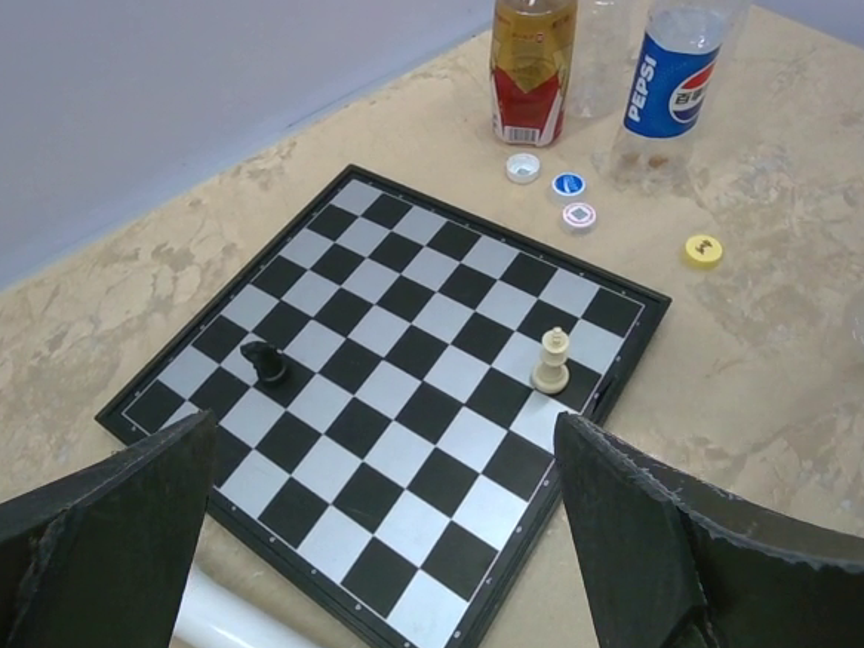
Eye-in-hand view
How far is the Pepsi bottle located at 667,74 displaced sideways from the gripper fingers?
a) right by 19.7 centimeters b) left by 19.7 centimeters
a)
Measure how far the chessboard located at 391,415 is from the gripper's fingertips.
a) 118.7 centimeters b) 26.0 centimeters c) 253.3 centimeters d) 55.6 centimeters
b)
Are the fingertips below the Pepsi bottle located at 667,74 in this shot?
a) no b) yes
b)
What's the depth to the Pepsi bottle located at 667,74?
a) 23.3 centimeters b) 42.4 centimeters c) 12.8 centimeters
b)
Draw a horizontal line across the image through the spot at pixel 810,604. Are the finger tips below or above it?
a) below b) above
b)
